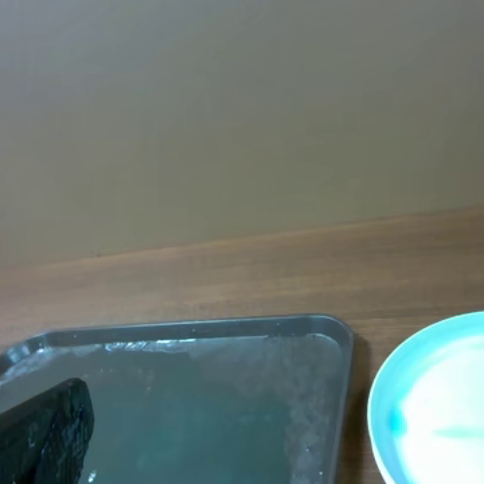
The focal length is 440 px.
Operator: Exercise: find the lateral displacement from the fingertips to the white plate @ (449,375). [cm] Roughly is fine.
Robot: 11 right
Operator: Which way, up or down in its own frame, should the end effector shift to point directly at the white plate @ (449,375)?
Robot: down
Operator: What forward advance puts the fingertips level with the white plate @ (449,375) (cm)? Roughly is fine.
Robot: 18
